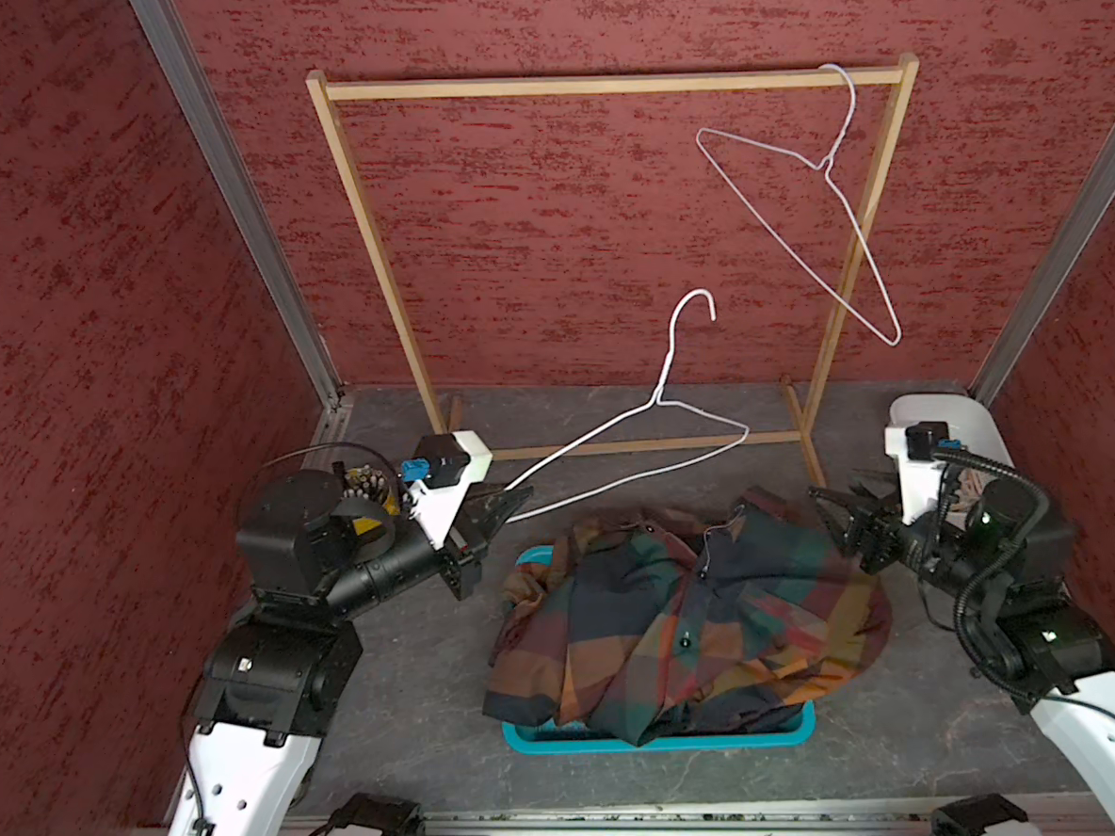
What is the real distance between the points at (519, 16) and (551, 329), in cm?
47.4
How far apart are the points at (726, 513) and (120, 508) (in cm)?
68.4
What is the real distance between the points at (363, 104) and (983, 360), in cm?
106.6
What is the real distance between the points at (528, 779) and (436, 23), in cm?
90.1
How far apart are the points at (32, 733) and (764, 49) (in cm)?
105.8
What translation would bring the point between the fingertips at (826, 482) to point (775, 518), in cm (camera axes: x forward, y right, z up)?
7.1, -3.8, -4.4
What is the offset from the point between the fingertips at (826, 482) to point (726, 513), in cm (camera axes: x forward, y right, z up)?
9.7, -9.2, -4.1
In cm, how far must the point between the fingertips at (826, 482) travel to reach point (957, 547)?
15.2
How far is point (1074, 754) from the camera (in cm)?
49.8
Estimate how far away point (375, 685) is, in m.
0.89
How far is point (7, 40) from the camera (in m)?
0.61
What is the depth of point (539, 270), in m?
1.06
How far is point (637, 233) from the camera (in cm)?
101.0
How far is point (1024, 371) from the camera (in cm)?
117.6
